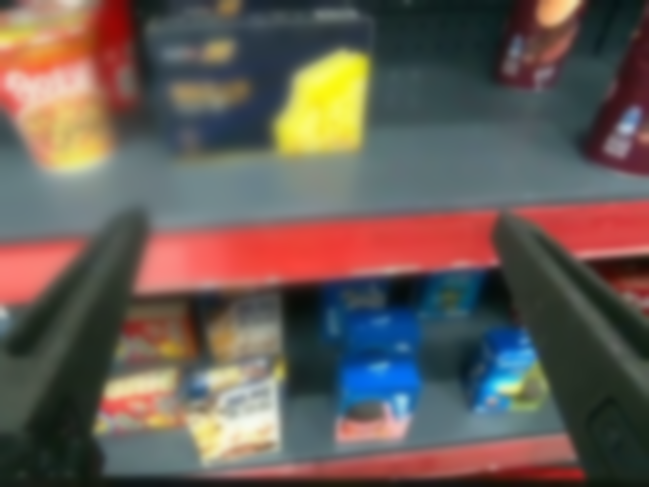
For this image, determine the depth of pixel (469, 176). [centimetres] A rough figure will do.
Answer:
Approximately 36cm
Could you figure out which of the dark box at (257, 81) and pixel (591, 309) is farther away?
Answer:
The dark box at (257, 81)
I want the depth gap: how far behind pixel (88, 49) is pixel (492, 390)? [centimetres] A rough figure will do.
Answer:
Approximately 34cm
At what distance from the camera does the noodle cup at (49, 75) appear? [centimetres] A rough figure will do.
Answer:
Approximately 28cm
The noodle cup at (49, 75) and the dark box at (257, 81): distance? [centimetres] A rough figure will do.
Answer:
Approximately 14cm
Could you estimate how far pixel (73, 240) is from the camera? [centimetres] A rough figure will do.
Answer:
Approximately 29cm
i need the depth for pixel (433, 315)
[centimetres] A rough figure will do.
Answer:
Approximately 79cm
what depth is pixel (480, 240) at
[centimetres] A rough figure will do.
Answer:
Approximately 34cm
